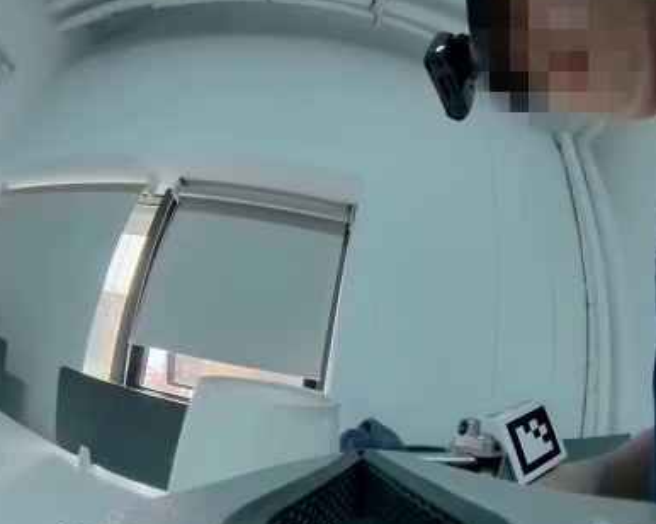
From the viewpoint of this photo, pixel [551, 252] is 31.8 in away.
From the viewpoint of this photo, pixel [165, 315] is 34.8 in away.
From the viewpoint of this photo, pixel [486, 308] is 27.7 in away.
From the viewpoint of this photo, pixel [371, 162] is 36.2 in away.
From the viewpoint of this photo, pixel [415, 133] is 39.4 in away.
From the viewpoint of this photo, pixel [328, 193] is 39.3 in away.
